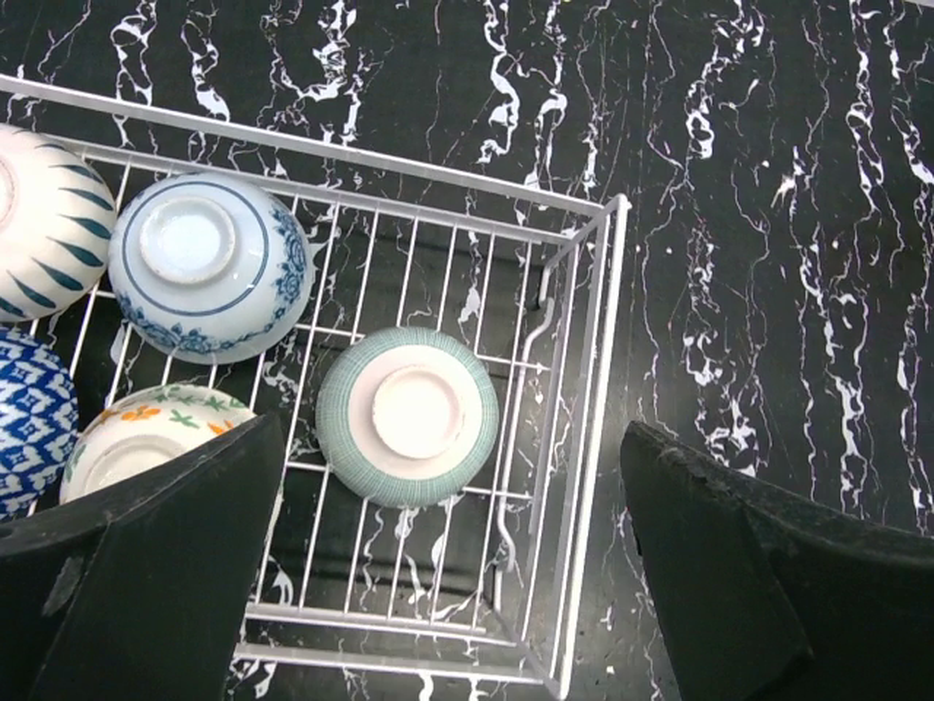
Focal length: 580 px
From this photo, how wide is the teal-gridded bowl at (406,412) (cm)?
To grasp the teal-gridded bowl at (406,412), the gripper must open about 10.4 cm.
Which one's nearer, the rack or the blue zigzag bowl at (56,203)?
Of the rack and the blue zigzag bowl at (56,203), the one in front from the camera's view is the blue zigzag bowl.
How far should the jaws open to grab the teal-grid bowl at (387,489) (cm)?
The true width of the teal-grid bowl at (387,489) is 10.4 cm.
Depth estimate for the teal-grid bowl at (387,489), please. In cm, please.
The teal-grid bowl at (387,489) lies at roughly 31.6 cm from the camera.
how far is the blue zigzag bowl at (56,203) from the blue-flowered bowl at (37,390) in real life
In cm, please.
Going straight from the blue-flowered bowl at (37,390) to the blue zigzag bowl at (56,203) covers 10.0 cm.
